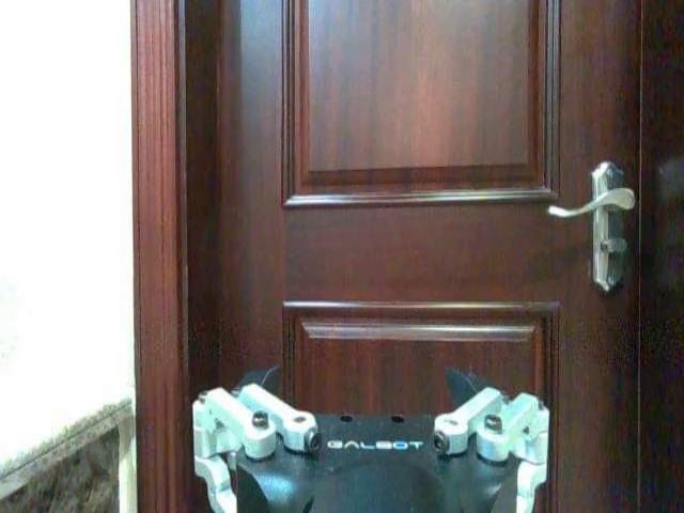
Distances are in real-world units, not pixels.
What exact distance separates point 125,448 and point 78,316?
0.170 m

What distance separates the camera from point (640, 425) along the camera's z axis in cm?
53.9

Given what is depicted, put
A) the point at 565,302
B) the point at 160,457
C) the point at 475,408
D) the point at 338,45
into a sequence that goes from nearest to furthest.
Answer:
the point at 475,408 → the point at 160,457 → the point at 565,302 → the point at 338,45

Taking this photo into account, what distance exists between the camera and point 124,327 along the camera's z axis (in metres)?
0.535

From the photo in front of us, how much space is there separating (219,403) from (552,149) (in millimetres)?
598

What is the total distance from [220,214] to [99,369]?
26.1cm

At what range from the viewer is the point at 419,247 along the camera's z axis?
59.3cm

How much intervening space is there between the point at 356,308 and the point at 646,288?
1.475 feet

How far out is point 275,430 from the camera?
5.27 inches

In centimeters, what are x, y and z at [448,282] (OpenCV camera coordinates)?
(17.1, 2.9, 58.8)

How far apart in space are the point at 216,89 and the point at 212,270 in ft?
0.790

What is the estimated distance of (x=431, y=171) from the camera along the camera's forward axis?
590 millimetres

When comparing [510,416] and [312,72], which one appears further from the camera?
[312,72]

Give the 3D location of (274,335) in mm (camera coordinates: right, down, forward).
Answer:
(-129, 101, 623)

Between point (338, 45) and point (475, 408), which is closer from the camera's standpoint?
point (475, 408)

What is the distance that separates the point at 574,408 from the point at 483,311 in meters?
0.186

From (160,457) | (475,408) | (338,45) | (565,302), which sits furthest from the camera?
(338,45)

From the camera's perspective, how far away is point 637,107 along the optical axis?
1.796 ft

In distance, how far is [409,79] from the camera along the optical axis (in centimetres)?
59.4

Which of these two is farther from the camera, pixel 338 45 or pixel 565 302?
pixel 338 45

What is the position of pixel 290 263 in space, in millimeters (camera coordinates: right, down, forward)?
(-100, 5, 619)

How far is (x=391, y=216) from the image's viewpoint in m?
0.598

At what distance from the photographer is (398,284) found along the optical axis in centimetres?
59.8
